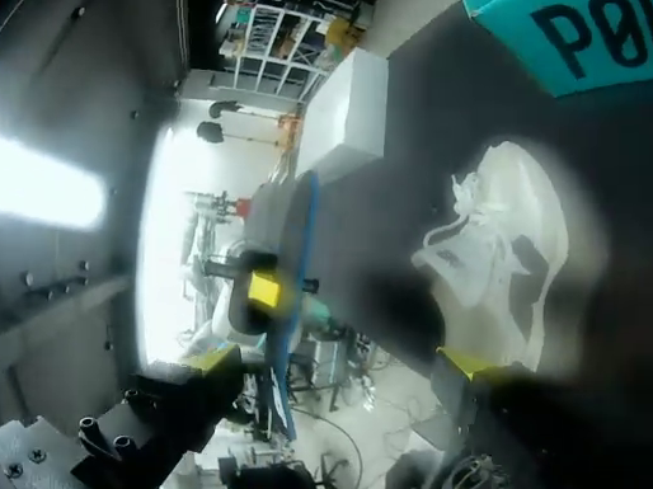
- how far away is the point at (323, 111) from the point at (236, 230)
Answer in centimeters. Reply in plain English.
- Measured in 3D, the distance from the point at (236, 230) to the point at (323, 111) is 399.1 centimeters.
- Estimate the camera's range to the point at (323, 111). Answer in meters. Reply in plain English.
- Looking through the camera, the point at (323, 111) is about 0.681 meters away.
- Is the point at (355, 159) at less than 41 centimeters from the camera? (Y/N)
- N
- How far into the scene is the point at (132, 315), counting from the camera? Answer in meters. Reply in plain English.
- The point at (132, 315) has a depth from the camera of 3.814 meters.
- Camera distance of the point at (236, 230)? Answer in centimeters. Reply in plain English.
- Looking through the camera, the point at (236, 230) is about 437.6 centimeters away.
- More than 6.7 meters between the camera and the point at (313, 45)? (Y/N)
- N
